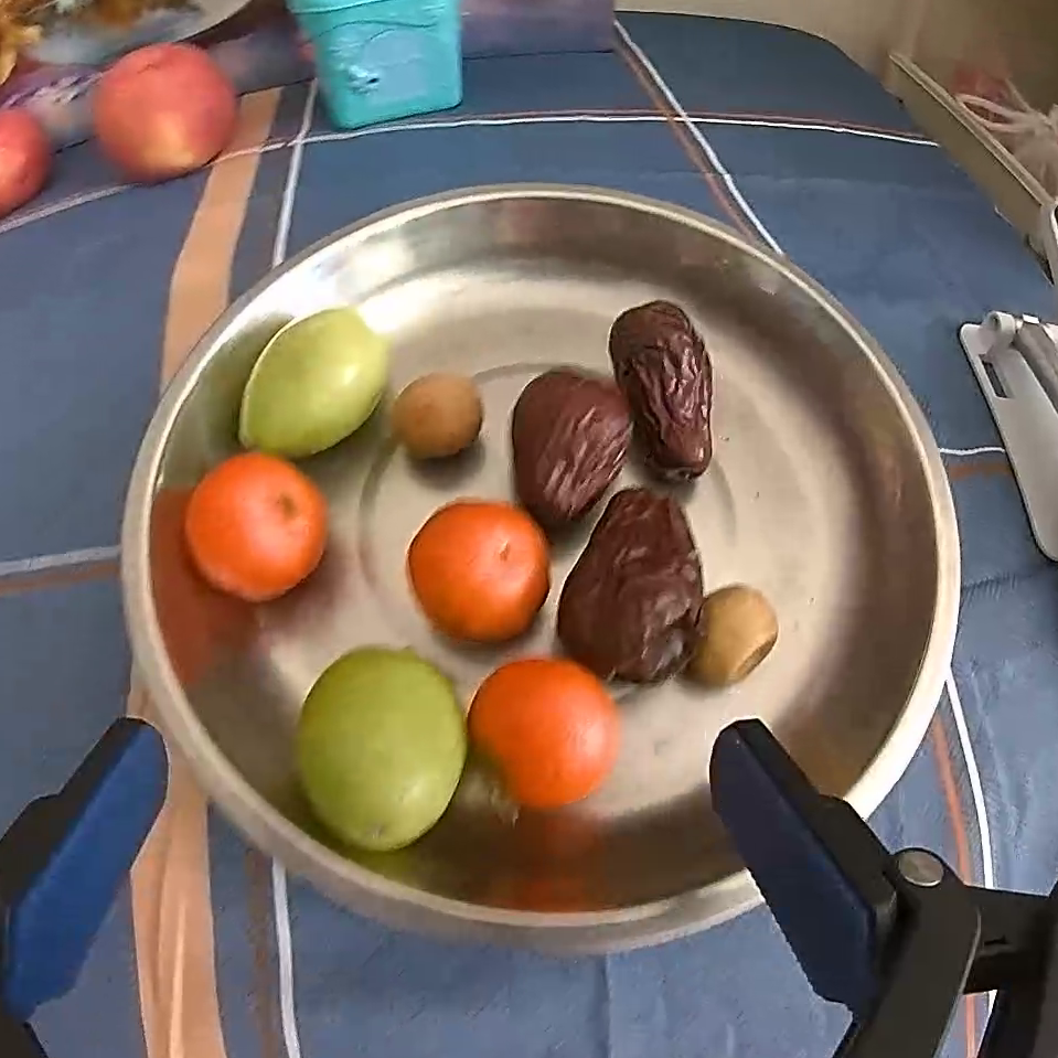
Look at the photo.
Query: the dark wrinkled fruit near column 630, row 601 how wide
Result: 3.2 centimeters or so.
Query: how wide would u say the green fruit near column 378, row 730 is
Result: It measures about 3.6 centimeters.
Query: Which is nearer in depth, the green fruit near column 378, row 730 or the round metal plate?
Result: The green fruit is nearer the lens.
